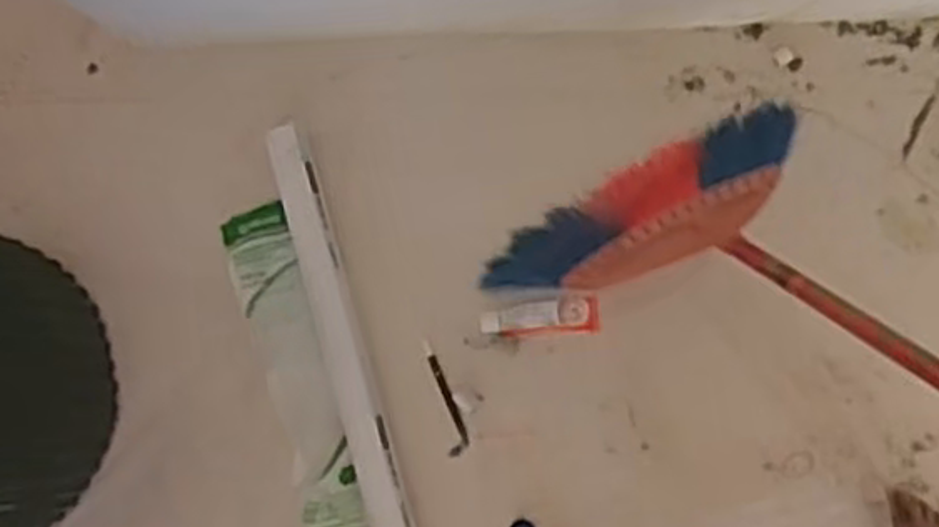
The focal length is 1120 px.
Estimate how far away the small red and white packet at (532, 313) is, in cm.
135.1
